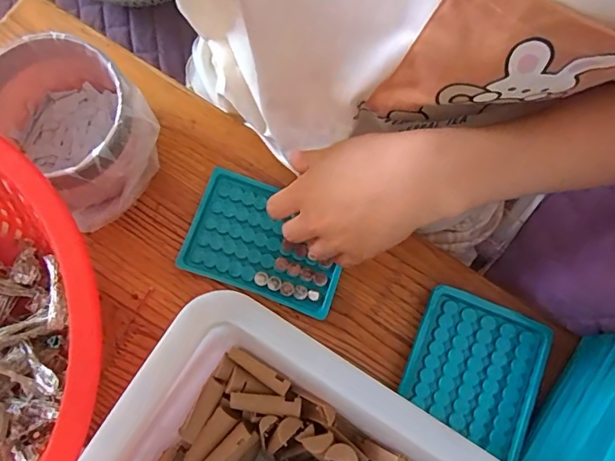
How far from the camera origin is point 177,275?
15.59 inches

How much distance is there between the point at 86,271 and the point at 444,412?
0.283 metres

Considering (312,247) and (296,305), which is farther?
(296,305)

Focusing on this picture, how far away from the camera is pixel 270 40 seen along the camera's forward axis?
0.292 m

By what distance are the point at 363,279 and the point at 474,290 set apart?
0.306 feet

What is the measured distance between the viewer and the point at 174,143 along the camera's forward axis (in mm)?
417

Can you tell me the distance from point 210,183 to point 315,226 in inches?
5.36

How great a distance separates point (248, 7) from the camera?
0.920 ft

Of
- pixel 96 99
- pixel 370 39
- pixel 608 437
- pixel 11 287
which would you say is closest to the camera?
pixel 370 39

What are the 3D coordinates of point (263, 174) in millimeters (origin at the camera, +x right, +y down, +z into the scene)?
(-41, -50, 425)

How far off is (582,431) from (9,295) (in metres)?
0.428

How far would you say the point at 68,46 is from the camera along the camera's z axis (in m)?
0.353

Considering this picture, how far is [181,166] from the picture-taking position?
41.5cm

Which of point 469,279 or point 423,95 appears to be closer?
point 423,95

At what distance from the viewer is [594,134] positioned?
299 millimetres

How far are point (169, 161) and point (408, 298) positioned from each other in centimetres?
23.9

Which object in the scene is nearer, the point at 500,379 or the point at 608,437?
the point at 608,437

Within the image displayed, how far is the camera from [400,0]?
23.4 cm

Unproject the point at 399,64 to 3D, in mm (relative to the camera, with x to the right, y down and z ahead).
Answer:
(47, -86, 255)

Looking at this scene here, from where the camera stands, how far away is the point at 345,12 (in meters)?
0.255

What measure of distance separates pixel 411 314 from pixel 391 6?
0.824ft

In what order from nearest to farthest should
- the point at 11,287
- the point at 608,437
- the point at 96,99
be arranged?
1. the point at 608,437
2. the point at 11,287
3. the point at 96,99

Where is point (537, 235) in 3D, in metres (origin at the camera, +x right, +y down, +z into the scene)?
(0.218, 0.005, 0.477)
